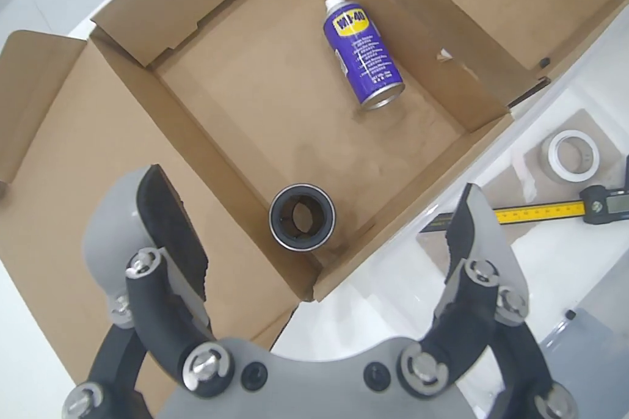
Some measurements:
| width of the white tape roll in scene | 5 centimetres |
